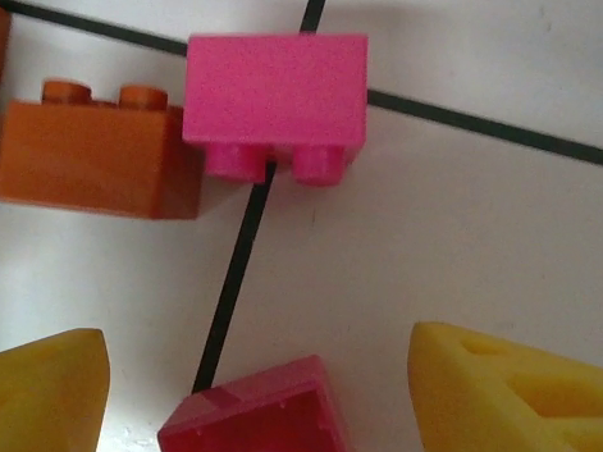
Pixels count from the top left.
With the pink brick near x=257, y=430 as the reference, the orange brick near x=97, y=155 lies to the left in the picture.
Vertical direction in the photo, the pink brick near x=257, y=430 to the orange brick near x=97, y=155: up.
